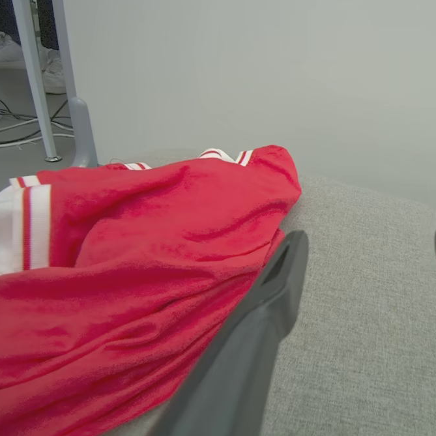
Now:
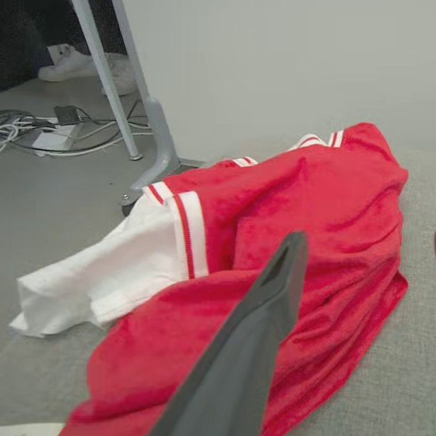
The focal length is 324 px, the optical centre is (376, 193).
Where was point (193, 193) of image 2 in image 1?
[48, 186]
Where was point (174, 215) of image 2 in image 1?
[16, 205]
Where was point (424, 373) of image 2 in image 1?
hidden
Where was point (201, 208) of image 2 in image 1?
[50, 201]
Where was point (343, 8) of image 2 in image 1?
[289, 41]
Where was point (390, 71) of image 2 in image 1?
[329, 106]
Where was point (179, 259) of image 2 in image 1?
[14, 253]
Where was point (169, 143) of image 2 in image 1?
[89, 148]
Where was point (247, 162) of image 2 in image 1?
[139, 167]
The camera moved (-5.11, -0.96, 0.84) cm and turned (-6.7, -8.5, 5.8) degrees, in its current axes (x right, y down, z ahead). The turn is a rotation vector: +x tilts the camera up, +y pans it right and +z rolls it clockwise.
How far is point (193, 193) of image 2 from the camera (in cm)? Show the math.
Same point in image 1: (48, 186)
Lens distortion: too large to triangulate
Estimated depth: about 20.0 cm
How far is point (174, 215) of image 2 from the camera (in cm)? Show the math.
Same point in image 1: (16, 205)
Lens distortion: too large to triangulate
Estimated depth: about 18.7 cm
